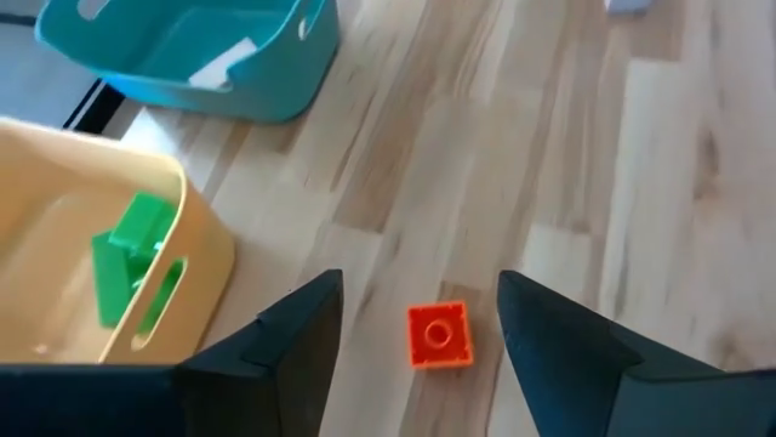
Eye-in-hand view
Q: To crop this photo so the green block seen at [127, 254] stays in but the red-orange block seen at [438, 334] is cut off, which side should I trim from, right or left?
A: right
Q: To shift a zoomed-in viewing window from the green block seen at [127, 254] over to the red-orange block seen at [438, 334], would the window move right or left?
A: right
